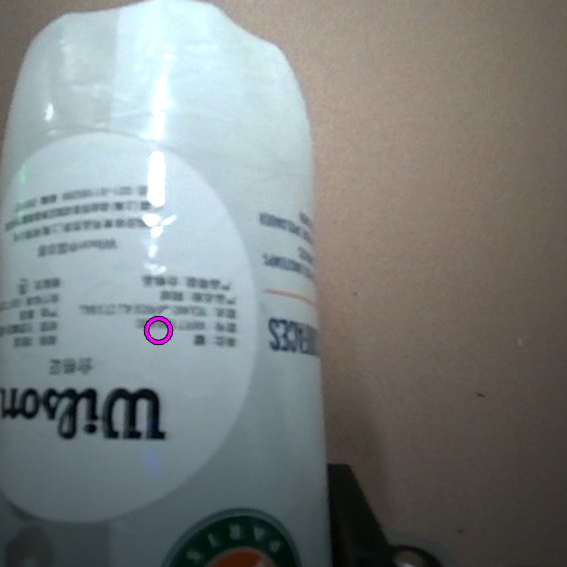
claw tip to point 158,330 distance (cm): 8.1
